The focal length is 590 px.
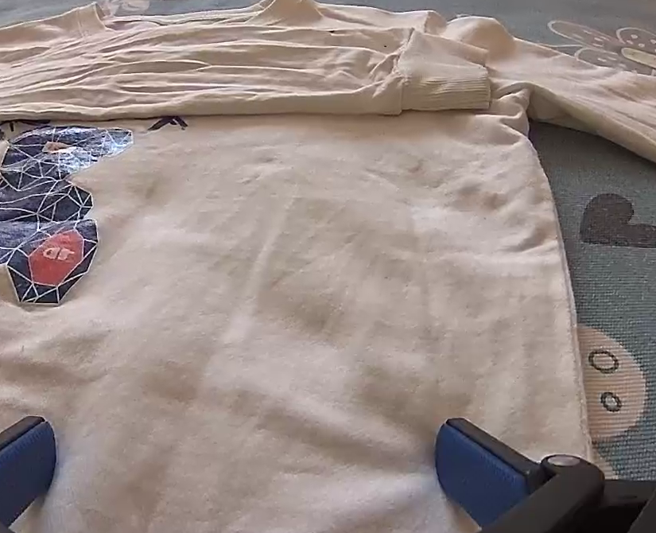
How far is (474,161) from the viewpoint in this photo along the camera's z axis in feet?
0.803

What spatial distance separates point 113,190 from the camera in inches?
9.05

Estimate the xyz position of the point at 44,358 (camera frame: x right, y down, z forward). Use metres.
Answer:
(-0.085, 0.028, 0.163)

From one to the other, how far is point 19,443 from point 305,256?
0.117 m

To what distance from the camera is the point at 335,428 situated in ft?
0.495

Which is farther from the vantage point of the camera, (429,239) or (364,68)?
(364,68)

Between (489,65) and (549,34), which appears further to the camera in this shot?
(549,34)

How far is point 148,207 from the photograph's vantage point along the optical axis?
0.728ft

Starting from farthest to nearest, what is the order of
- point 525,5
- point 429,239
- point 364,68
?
point 525,5
point 364,68
point 429,239

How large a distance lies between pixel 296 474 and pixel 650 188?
20.3 cm

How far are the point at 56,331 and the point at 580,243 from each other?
0.615 feet

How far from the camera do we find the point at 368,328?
0.585ft

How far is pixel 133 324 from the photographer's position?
0.174 m

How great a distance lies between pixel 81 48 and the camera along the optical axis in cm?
35.9

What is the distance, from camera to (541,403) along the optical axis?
0.503 feet

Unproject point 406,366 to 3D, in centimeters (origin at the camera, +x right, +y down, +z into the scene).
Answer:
(2.3, 2.8, 16.7)

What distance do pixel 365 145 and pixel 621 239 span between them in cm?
11.6

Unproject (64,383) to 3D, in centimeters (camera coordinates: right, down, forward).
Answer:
(-7.5, 3.4, 15.5)

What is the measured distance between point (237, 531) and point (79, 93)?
0.252 metres

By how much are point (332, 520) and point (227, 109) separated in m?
0.204

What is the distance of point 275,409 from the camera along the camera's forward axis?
0.505 feet

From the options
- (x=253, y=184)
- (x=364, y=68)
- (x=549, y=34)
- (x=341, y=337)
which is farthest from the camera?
(x=549, y=34)

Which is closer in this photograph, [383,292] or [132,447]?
[132,447]
